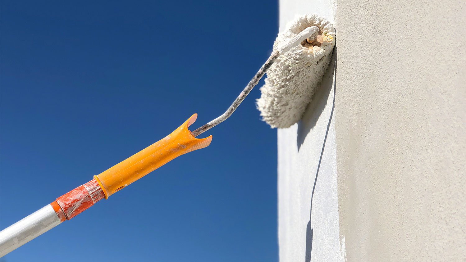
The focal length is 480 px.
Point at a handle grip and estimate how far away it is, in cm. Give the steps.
Location: (150, 158)
Edges: (100, 186), (211, 136)
Size in the image = sqrt((211 - 100)^2 + (186 - 136)^2) = 122 px
Actual size: about 13.0 cm
Distance = focal length * actual size / size in the image = 480 * 13.0 / 122 = 51.1 cm
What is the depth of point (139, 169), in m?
0.506
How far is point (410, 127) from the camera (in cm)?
35.4
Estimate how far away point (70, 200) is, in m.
0.496
